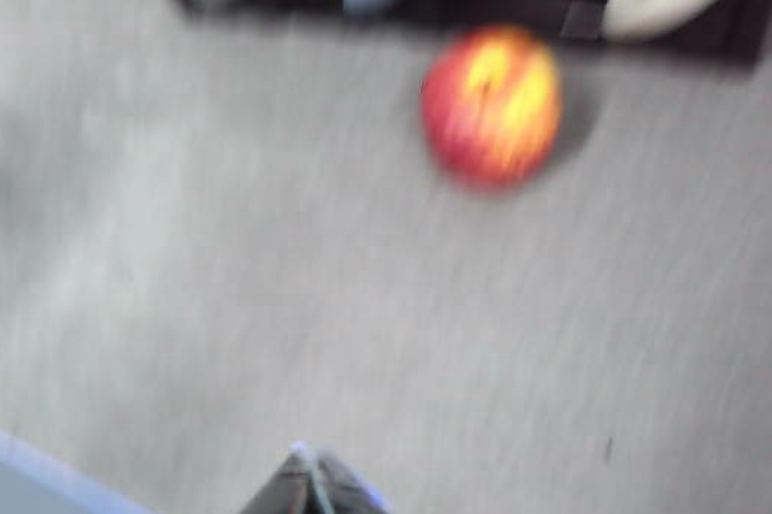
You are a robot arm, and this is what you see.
Relative to the gripper's current aim, how far over and up or down is the apple @ <493, 107>? Reply in plain English.

Approximately 9.0 cm right and 6.0 cm up.

What is the projected distance from the fingertips to the apple @ <493, 107> along the approach direction? Reply in plain English.

The apple @ <493, 107> is 23.2 cm ahead.

